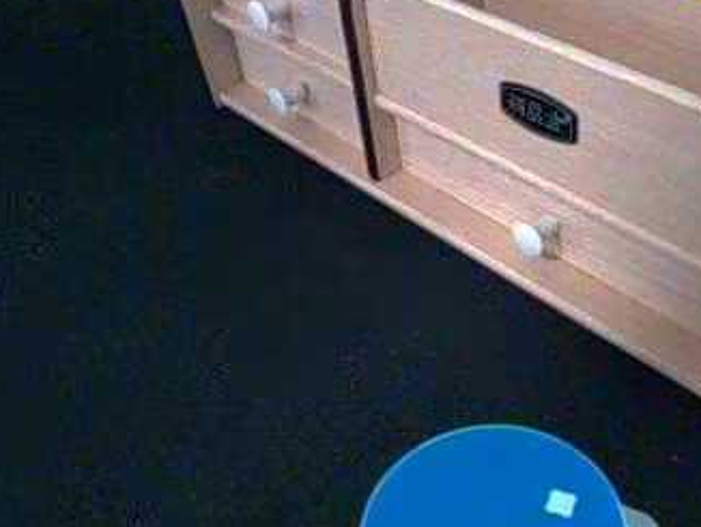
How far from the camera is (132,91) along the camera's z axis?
1.418 ft

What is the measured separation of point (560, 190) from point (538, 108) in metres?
0.028

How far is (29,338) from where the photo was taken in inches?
12.29

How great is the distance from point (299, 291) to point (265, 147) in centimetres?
9.5

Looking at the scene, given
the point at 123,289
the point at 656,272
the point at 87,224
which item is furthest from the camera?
the point at 87,224

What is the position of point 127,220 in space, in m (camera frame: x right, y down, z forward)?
(-0.088, -0.017, 0.355)

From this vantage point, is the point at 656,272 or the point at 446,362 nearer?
the point at 656,272

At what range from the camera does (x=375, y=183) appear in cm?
33.6

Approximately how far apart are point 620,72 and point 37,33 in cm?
37.4

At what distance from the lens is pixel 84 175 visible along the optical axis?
1.258ft

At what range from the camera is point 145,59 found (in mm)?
455

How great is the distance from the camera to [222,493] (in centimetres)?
25.0

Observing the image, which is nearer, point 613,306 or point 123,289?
point 613,306

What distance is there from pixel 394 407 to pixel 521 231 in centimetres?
7.2

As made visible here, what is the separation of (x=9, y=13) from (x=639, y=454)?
443 mm

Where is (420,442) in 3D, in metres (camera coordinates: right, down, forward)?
(0.021, 0.053, 0.250)

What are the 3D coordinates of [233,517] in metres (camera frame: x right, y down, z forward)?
(-0.033, 0.072, 0.243)

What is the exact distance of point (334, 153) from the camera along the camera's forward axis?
356 mm

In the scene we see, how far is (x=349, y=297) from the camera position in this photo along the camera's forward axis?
30.0 centimetres

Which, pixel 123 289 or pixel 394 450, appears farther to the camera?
pixel 123 289

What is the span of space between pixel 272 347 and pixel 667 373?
129 mm

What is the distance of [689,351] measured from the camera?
0.248 m

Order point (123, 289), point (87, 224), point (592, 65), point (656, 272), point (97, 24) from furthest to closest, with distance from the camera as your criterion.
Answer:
1. point (97, 24)
2. point (87, 224)
3. point (123, 289)
4. point (656, 272)
5. point (592, 65)
